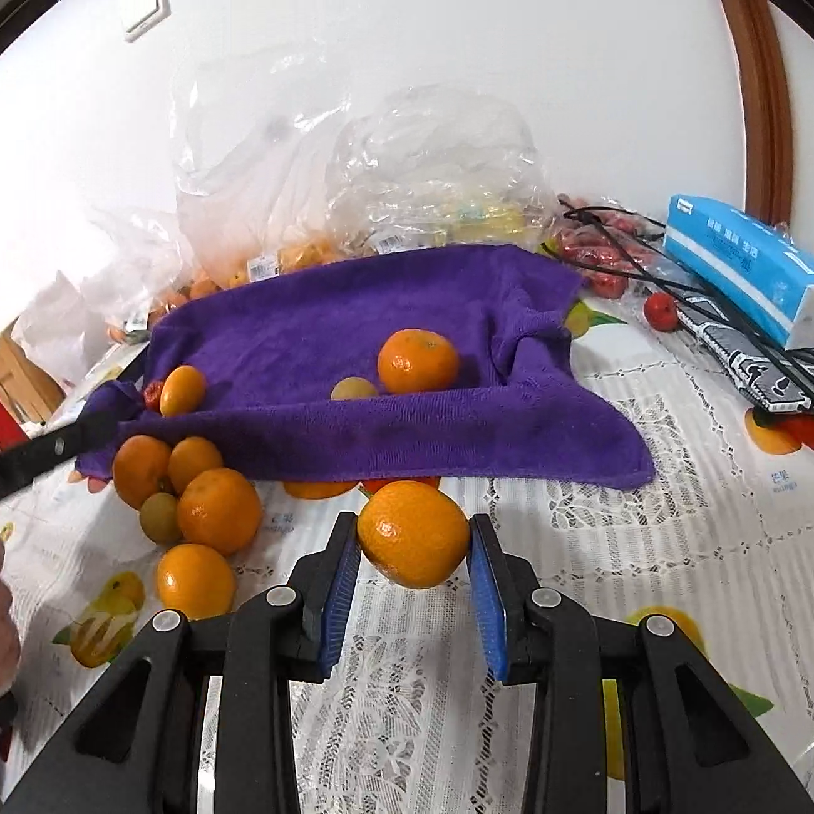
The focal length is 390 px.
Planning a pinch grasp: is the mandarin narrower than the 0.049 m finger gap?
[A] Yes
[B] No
A
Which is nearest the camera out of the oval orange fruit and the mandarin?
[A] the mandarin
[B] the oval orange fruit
A
